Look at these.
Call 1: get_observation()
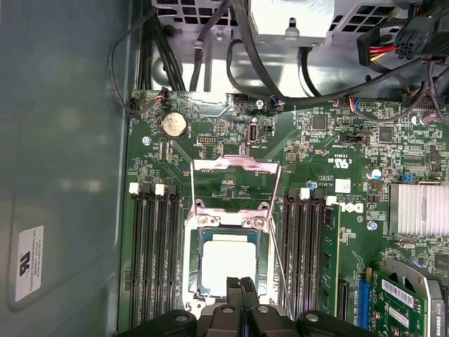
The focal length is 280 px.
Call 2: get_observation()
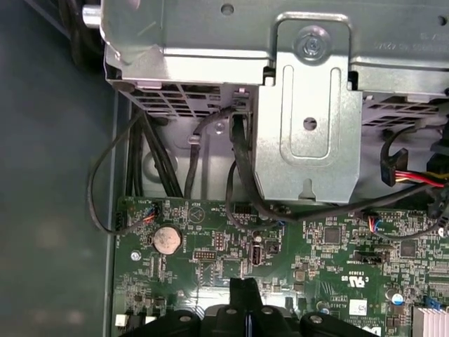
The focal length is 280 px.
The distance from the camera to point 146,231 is 208 mm.
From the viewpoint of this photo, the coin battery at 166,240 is 202 mm away.
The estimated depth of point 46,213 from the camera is 132 mm.
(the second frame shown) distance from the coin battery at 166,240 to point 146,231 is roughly 19 mm
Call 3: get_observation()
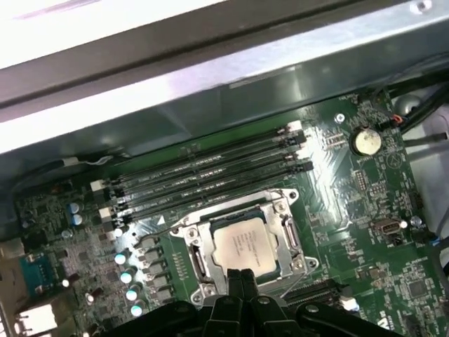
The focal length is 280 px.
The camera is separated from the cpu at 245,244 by 207 mm.
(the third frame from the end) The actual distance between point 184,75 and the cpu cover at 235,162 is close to 96 mm.
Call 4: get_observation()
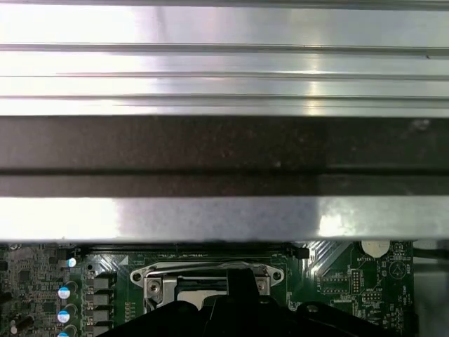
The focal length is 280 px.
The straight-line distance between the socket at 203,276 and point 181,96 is 133 mm.
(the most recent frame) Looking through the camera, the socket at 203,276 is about 181 mm away.
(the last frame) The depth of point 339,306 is 189 mm.
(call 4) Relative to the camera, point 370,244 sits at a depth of 185 mm.
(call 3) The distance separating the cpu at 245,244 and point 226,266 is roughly 22 mm.
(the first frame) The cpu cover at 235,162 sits 233 mm from the camera.
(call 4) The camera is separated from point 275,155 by 40 mm.
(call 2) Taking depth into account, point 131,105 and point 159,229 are 96 mm apart.
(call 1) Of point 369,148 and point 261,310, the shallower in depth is point 261,310.
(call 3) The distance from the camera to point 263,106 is 175 mm.
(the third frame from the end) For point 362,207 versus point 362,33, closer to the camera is point 362,33.
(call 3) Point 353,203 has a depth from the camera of 216 mm.
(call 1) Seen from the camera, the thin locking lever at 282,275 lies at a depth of 231 mm.
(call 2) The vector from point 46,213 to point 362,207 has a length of 195 mm.
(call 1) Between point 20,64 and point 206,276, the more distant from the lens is point 206,276.
